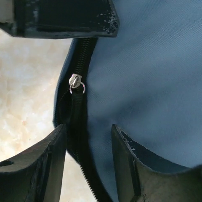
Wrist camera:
The zipper tape near (77, 122): how far in front of the fingers, along the direction the hand points (centimetres)? Answer in JSON.
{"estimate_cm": 0.6}

How far left or right should I steer the arm to line up with the zipper tape near (77, 122) (centimetres)? Answer in JSON. Use signs: + is right.
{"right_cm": -1.0}

